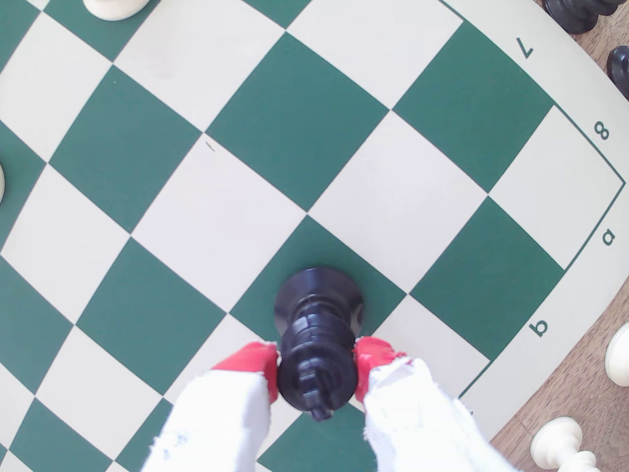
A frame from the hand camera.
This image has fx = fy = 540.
Prompt: What's the range from the camera to the surface at column 515, row 116?
A. 145 mm
B. 67 mm
Response: A. 145 mm

Prompt: What's the as-the-crow-flies distance from the surface at column 515, row 116 to the surface at column 11, row 406?
A. 400 mm
B. 100 mm
C. 200 mm
Response: C. 200 mm

Prompt: what depth is the surface at column 394, row 303 at
A. 284 mm
B. 521 mm
C. 155 mm
D. 955 mm
Response: C. 155 mm

Prompt: I need the actual distance from the surface at column 364, row 220 to the surface at column 171, row 165, not the on-screen one.
A. 10 mm
B. 32 mm
C. 57 mm
D. 18 mm
Response: C. 57 mm

Prompt: Can you measure the surface at column 14, row 142 to the surface at column 607, row 255?
A. 84 mm
B. 128 mm
C. 55 mm
D. 196 mm
Response: D. 196 mm

Prompt: Let me know the depth of the surface at column 171, row 165.
A. 85 mm
B. 28 mm
C. 48 mm
D. 148 mm
Response: D. 148 mm

Prompt: Range to the surface at column 607, row 255?
A. 152 mm
B. 32 mm
C. 90 mm
D. 54 mm
Response: A. 152 mm

